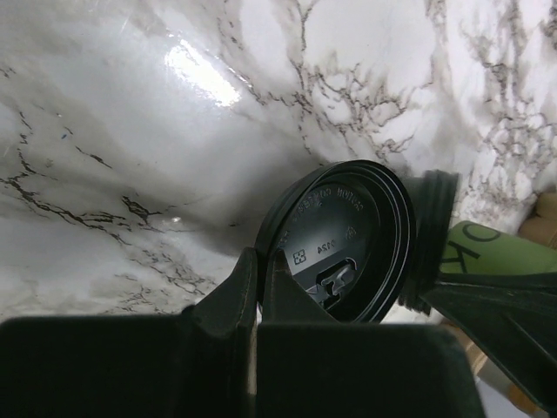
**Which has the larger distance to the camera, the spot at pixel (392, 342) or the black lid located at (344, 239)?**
The black lid located at (344, 239)

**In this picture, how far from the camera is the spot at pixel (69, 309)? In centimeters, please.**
Approximately 14.4 centimeters

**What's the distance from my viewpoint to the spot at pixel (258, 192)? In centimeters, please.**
Approximately 17.6 centimeters

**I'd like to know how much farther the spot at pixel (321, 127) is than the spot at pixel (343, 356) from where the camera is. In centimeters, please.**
Approximately 15.1 centimeters

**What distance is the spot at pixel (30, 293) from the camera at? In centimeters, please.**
Approximately 13.3 centimeters

